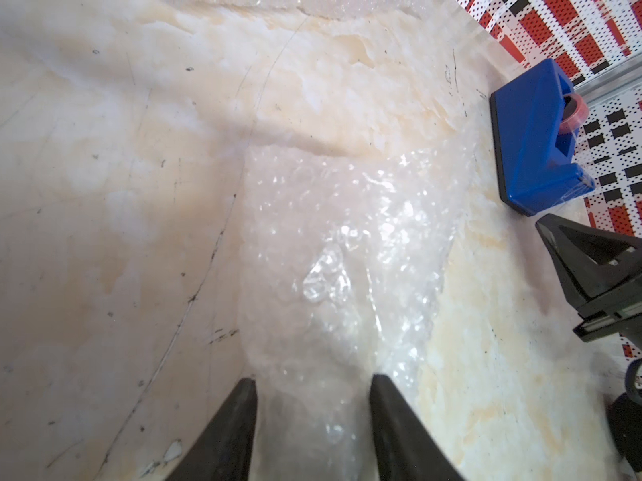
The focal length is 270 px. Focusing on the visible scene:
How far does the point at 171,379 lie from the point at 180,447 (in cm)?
2.5

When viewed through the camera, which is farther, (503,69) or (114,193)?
(503,69)

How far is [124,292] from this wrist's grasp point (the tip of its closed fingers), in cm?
8.4

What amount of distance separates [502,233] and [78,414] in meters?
0.35

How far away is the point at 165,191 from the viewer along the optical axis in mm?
124

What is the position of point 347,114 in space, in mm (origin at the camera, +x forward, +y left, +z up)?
(204, -20, 89)

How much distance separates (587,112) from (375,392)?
393mm

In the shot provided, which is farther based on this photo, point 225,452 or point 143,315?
point 143,315

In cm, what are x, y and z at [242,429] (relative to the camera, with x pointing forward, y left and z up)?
(8.4, 2.5, -5.5)

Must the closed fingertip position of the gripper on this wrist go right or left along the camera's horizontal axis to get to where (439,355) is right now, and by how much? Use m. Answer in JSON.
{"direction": "right", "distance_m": 0.090}

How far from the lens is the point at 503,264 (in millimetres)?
286

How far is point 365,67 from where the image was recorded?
228 mm

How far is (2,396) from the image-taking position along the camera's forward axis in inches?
3.33

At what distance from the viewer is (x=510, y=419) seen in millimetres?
234

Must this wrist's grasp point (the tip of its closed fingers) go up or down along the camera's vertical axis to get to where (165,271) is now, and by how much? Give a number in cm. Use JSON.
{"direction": "up", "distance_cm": 3.7}

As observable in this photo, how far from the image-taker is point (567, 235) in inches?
10.69

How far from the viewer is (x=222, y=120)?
0.15m

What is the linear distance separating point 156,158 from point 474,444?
27.1 cm

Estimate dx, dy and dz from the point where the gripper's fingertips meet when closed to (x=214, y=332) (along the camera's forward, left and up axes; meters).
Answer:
(0.027, 0.046, 0.010)

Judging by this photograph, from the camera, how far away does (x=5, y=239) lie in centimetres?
9.2

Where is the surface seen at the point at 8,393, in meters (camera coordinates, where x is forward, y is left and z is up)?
(0.085, 0.104, -0.047)

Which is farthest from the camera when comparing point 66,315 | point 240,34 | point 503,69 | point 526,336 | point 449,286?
point 503,69

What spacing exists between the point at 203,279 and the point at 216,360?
3.5 cm

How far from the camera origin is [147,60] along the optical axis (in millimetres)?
131

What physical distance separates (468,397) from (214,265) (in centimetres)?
20.9

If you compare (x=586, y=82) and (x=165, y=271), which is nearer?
(x=165, y=271)

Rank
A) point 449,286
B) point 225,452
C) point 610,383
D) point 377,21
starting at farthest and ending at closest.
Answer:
point 610,383, point 377,21, point 449,286, point 225,452
